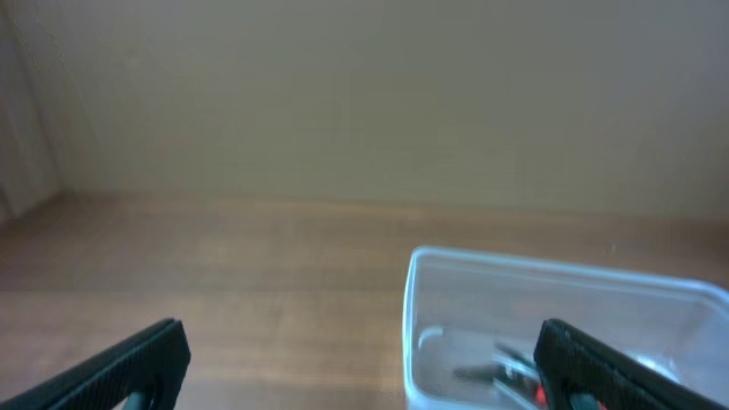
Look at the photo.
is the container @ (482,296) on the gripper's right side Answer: Yes.
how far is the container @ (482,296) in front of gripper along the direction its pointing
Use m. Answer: 0.276
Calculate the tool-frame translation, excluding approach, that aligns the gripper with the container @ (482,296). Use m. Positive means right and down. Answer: 0.139, 0.217
